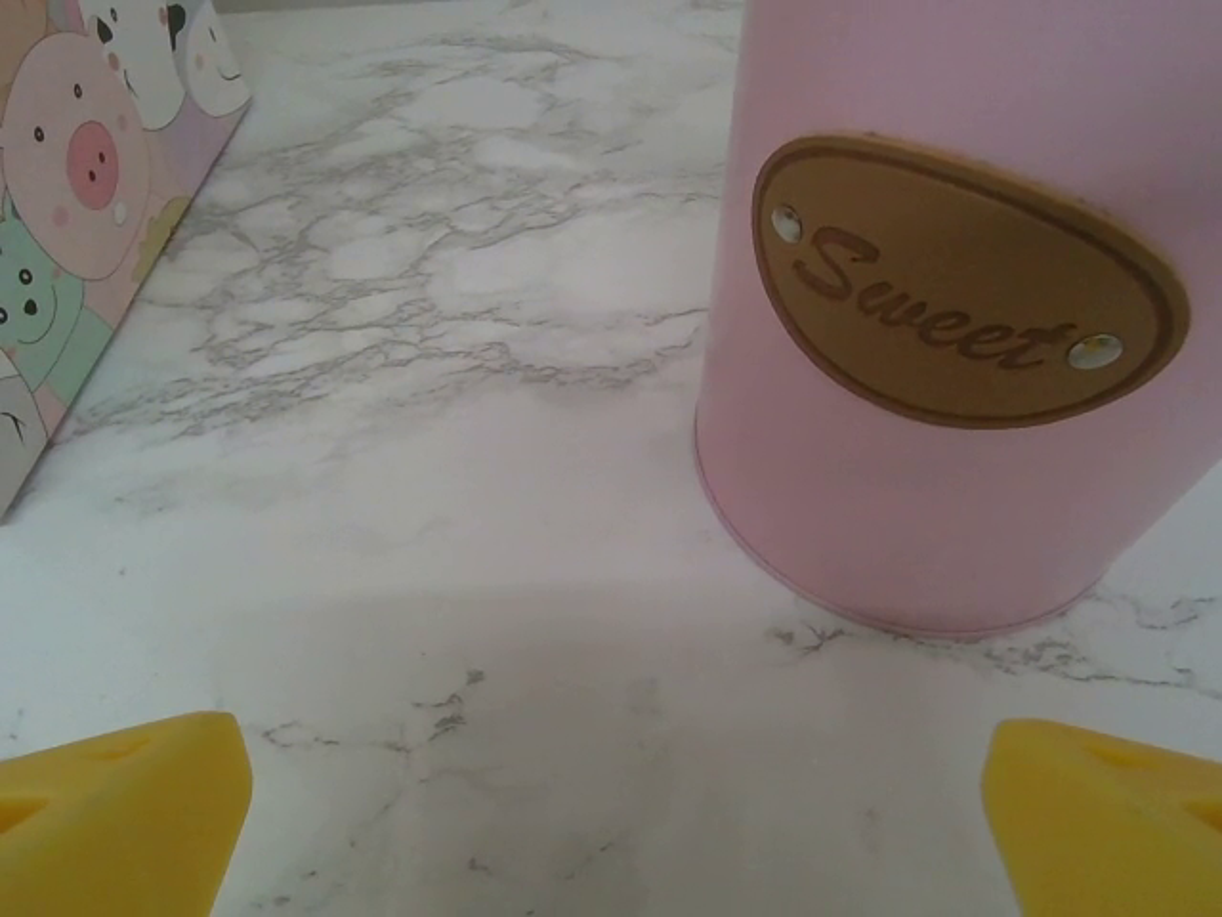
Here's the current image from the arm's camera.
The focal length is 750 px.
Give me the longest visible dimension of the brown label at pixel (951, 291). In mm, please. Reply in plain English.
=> Along its longest axis, the brown label at pixel (951, 291) measures 57 mm.
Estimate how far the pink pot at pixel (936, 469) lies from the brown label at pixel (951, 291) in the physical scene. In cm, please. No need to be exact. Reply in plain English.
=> distance from the brown label at pixel (951, 291) to the pink pot at pixel (936, 469) is roughly 3 cm
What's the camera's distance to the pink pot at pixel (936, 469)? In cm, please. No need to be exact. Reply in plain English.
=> In camera coordinates, the pink pot at pixel (936, 469) has a depth of 12 cm.
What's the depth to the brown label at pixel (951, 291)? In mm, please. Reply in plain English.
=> From the viewpoint of this photo, the brown label at pixel (951, 291) is 95 mm away.
